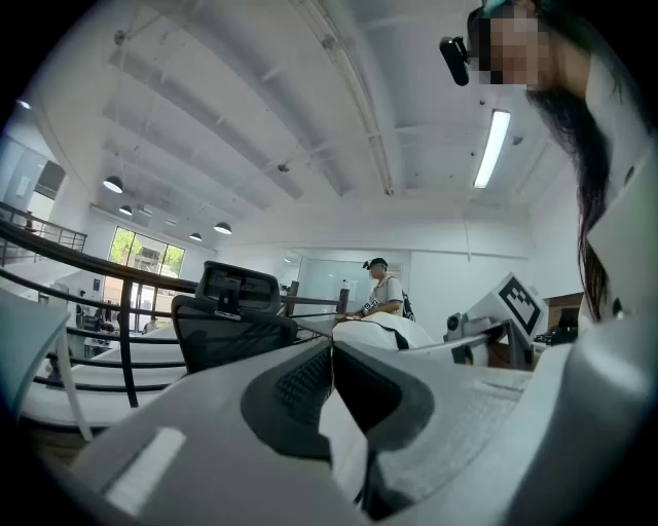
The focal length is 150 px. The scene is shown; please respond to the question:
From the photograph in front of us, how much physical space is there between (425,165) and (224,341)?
11.001ft

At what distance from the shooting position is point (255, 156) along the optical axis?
282.9 centimetres

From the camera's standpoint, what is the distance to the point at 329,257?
220.44 inches

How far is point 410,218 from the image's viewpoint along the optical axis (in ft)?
9.257

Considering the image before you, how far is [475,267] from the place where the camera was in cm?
219.6

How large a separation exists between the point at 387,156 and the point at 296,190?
2612 millimetres

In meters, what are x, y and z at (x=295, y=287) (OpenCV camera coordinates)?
(-0.892, 0.618, 3.890)

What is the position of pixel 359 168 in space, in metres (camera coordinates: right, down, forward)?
(0.588, -1.923, 2.854)

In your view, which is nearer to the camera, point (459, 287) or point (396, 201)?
point (459, 287)

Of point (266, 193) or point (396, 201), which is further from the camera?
point (266, 193)

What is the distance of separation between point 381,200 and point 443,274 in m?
1.987

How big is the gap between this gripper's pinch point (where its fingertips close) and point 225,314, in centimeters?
51.0

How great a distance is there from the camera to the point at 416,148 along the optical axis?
1938mm

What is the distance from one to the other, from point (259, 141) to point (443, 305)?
183.63 inches

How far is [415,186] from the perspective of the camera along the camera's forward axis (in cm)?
276.0

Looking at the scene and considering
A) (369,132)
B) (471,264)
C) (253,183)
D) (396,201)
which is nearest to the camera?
(369,132)

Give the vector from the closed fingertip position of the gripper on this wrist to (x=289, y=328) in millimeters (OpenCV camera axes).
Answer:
(-166, 198, 451)

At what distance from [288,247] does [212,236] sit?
4.594 meters

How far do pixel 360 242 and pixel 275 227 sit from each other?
2.790 m

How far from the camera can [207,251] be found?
6.127m

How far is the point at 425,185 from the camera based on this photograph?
2.659 m

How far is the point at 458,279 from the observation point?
2.336 metres

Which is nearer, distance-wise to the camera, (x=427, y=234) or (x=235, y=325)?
(x=235, y=325)

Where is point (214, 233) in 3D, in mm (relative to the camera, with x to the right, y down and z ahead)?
(-5227, -1327, 5989)

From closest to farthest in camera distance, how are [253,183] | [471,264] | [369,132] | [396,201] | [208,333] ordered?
1. [208,333]
2. [369,132]
3. [471,264]
4. [396,201]
5. [253,183]

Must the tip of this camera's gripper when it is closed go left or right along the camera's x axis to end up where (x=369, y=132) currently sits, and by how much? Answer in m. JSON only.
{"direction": "right", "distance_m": 0.560}

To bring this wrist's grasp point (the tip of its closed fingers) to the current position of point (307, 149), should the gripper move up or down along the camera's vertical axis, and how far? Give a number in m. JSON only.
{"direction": "up", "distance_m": 2.117}
